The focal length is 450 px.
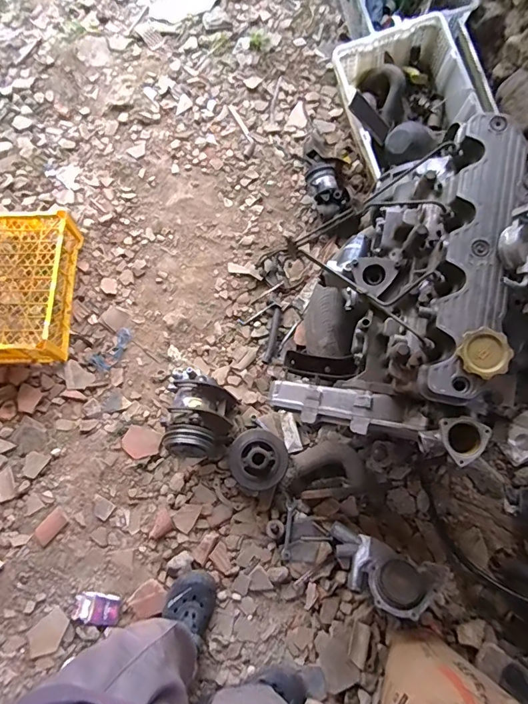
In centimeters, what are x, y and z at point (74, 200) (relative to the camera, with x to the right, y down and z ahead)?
(-64.1, -51.3, 150.8)

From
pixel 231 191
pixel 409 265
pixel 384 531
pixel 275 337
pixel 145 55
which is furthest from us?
pixel 145 55

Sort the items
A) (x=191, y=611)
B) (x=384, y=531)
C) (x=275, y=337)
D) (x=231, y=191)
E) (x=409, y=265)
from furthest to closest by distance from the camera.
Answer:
(x=231, y=191), (x=275, y=337), (x=384, y=531), (x=191, y=611), (x=409, y=265)

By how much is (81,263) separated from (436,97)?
125.9 cm

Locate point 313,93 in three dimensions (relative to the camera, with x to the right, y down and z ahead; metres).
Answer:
(0.180, -0.937, 1.614)

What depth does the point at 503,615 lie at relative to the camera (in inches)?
42.31

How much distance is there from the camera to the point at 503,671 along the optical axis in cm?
101.3

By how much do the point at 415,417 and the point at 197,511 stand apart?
0.676 meters

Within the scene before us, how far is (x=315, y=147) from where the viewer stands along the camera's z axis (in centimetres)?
150.1

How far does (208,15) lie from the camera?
172.6 centimetres

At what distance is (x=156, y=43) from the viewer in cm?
170.1

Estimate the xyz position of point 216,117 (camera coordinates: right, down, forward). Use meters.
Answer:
(-0.171, -0.839, 1.596)

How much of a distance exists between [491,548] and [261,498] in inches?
23.54

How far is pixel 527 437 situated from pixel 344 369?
1.757 ft

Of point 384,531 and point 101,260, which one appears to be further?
point 101,260

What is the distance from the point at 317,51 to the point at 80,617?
77.88 inches

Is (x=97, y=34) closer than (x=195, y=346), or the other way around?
(x=195, y=346)

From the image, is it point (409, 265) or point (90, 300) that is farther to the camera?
point (90, 300)

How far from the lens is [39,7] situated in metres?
1.779

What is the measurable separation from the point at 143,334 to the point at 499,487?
1.080 m

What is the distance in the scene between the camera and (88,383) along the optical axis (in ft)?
4.325

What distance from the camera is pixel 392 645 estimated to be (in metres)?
1.060

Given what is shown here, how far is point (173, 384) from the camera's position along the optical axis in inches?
46.60
